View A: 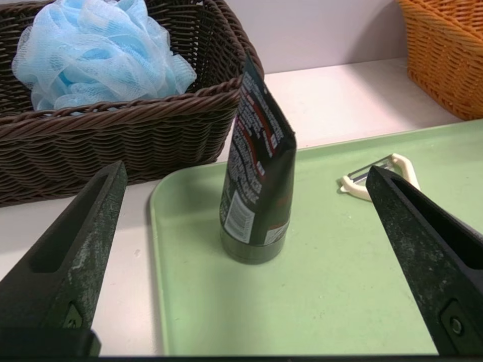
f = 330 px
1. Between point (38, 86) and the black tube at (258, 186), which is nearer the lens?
the black tube at (258, 186)
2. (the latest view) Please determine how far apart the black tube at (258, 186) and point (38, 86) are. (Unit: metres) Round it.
0.20 m
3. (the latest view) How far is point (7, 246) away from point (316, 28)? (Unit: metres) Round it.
0.39 m
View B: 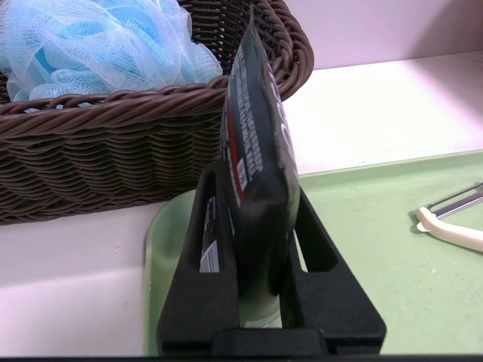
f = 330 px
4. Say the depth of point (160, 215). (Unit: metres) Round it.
0.19 m
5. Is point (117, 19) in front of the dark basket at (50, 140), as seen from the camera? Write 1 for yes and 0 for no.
0
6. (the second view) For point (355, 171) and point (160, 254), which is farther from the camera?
point (355, 171)
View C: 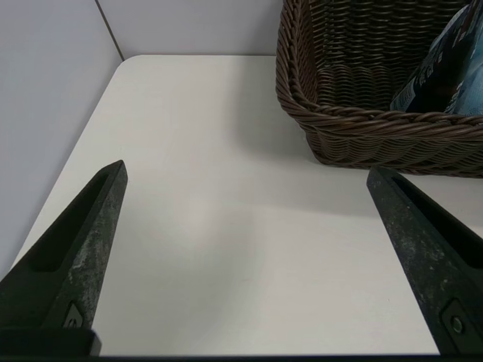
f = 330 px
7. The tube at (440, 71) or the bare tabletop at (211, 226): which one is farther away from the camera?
the bare tabletop
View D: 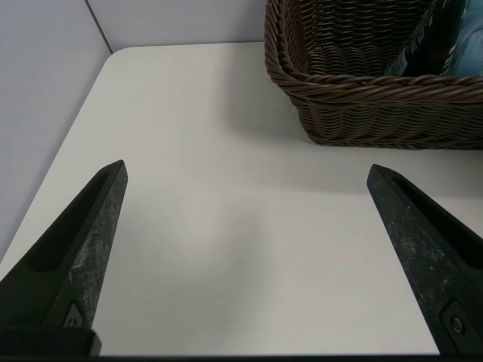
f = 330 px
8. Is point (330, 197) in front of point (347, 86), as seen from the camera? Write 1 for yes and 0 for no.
0
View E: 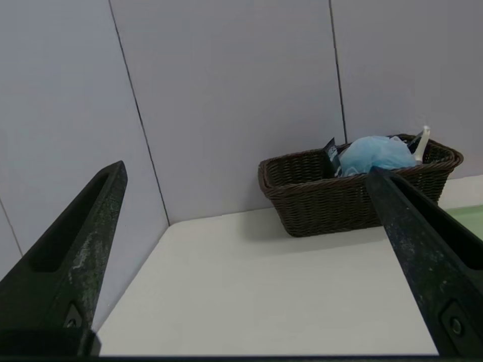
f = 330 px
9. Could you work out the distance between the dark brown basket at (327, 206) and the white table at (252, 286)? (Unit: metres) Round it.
0.17 m
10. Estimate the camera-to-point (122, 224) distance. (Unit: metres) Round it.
0.52 m
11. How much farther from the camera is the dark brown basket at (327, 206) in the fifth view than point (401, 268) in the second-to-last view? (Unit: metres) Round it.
0.27 m
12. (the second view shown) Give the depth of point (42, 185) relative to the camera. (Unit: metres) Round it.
0.18 m
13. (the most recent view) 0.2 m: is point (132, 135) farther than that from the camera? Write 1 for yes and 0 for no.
1
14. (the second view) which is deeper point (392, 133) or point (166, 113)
point (392, 133)
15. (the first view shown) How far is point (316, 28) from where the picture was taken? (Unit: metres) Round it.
0.40 m
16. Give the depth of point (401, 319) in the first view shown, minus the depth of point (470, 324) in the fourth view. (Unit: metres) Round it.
0.13 m
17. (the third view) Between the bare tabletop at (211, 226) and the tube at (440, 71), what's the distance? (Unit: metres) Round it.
0.20 m
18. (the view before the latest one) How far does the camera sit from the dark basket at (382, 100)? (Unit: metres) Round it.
0.20 m
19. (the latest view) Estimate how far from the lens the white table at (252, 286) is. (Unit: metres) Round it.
0.43 m
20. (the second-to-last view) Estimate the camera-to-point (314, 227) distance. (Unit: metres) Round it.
0.26 m
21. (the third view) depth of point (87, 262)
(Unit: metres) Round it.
0.08 m
